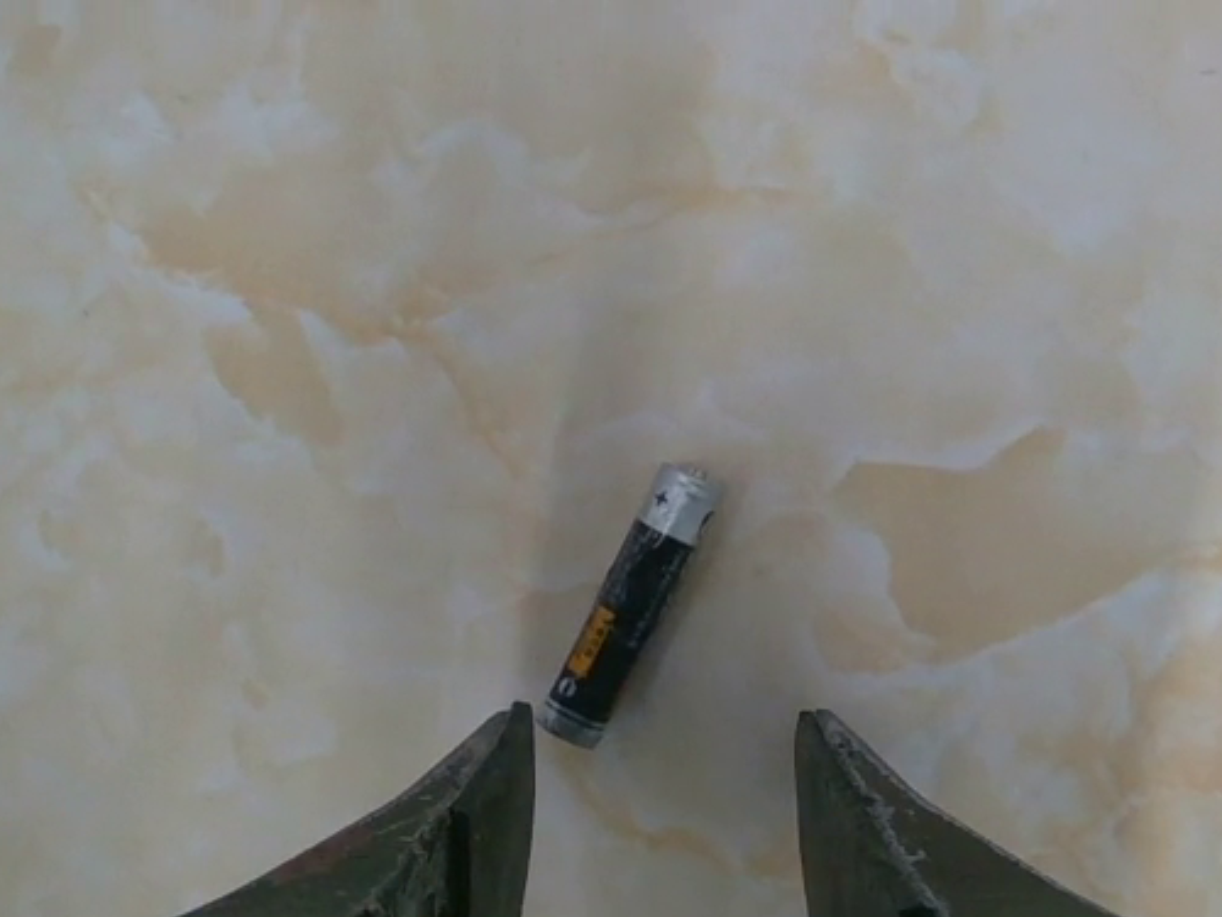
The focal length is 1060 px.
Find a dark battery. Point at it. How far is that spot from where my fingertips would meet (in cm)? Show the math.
Where the fingertips would meet: at (664, 735), depth ~ 14.9 cm
Dark battery: at (643, 575), depth ~ 15.0 cm
Forward = object depth - fingertip depth = 15.0 - 14.9 = 0.1 cm
Right of the fingertips ~ -0.3 cm
Down from the fingertips ~ -2.2 cm
Total distance = sqrt(forward**2 + right**2 + down**2) = sqrt(0.1**2 + (-0.3)**2 + (-2.2)**2) = 2.2 cm
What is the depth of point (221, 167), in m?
0.172
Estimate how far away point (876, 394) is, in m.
0.151
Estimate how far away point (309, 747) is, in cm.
16.9
